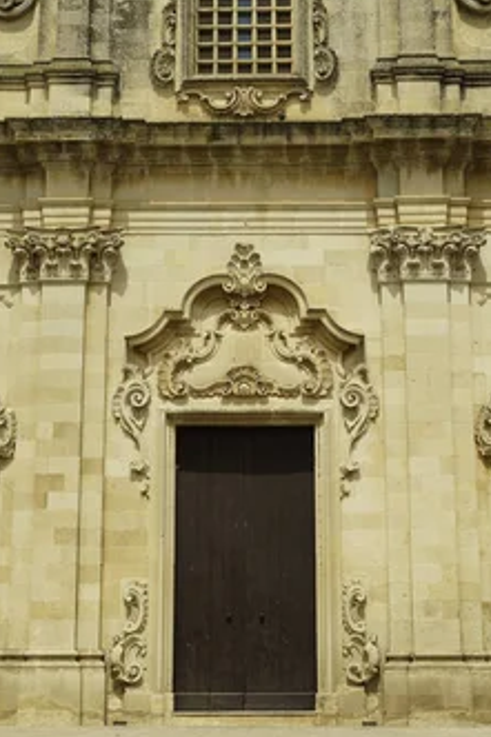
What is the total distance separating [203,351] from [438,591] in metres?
3.95

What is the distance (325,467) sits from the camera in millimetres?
17895

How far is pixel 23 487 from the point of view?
58.3 feet

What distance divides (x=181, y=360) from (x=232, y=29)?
14.4 ft

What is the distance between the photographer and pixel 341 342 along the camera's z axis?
59.1 ft

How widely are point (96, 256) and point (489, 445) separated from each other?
5.21 metres

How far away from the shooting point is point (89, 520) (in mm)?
17605

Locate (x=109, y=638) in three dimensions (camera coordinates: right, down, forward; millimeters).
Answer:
(-1555, 3090, 17465)

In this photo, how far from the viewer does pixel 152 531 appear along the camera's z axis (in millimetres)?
17765

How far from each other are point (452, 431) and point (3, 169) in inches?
251

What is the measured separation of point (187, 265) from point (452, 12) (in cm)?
470

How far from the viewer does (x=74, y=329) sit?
17.9 m

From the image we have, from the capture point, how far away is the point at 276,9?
1910 cm

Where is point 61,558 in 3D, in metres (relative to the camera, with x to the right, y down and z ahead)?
(-2.12, 2.18, 17.43)

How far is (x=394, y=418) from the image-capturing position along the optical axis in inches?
699

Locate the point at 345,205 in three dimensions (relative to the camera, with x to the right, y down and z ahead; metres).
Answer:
(1.23, -2.01, 18.45)

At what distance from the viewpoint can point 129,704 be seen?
17.3 meters

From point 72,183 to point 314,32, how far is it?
11.9 feet
